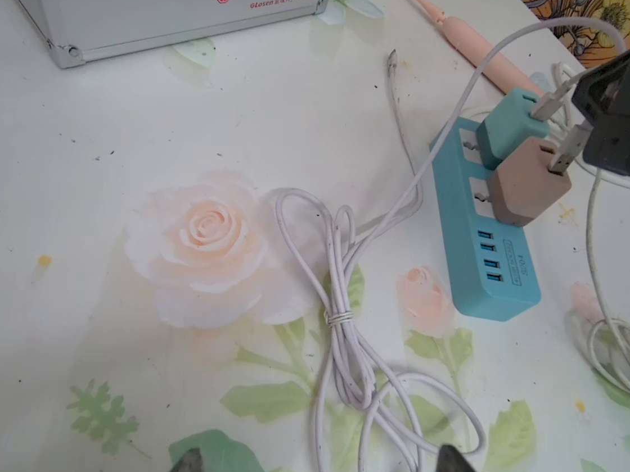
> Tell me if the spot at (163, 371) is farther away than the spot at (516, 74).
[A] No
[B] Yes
A
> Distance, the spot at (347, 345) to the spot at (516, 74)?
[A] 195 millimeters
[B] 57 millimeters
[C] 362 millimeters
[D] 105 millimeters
C
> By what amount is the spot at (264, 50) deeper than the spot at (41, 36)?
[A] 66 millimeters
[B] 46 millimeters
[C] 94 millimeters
A
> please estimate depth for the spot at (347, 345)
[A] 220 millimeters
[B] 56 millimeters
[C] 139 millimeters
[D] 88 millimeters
A
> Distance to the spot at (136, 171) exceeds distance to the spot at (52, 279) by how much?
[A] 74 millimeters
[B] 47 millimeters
B
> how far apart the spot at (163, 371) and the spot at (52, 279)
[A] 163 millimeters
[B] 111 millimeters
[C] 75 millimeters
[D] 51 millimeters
C
